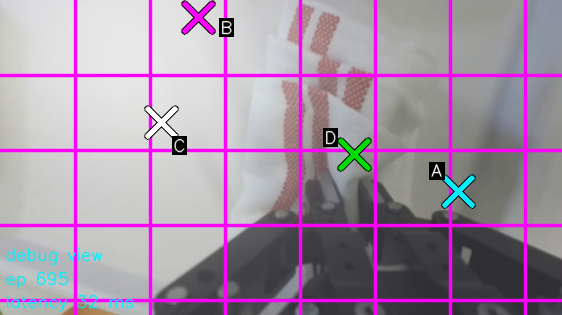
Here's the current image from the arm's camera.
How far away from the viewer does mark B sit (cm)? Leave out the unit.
19.5

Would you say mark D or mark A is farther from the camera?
mark A

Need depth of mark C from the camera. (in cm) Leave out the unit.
21.1

